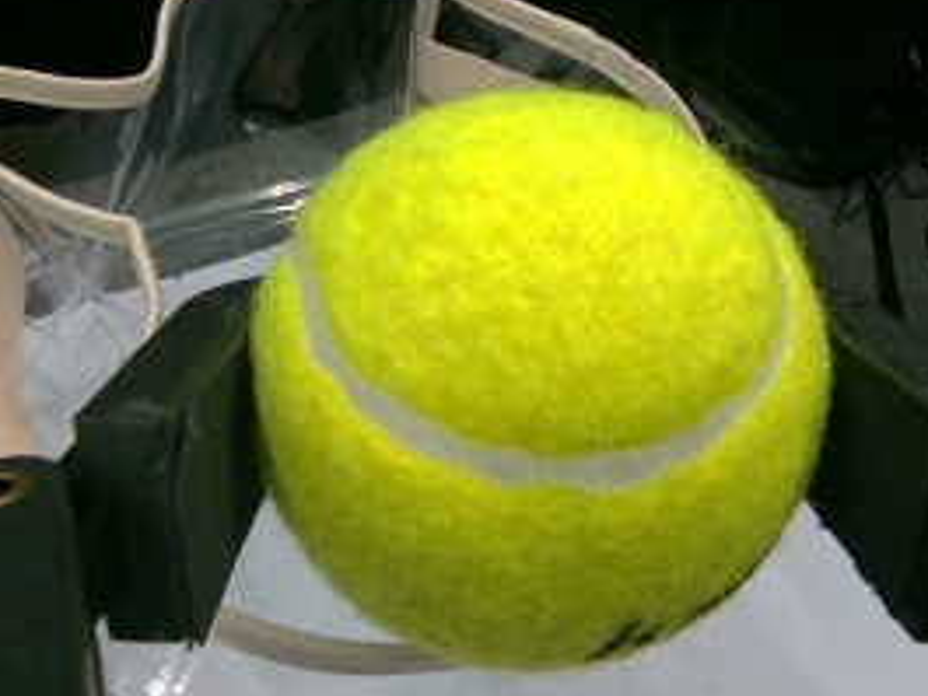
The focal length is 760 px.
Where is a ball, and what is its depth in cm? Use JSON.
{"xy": [541, 372], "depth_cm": 6.6}
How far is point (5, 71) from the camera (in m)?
0.237
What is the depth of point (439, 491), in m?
0.068
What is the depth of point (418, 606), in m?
0.072
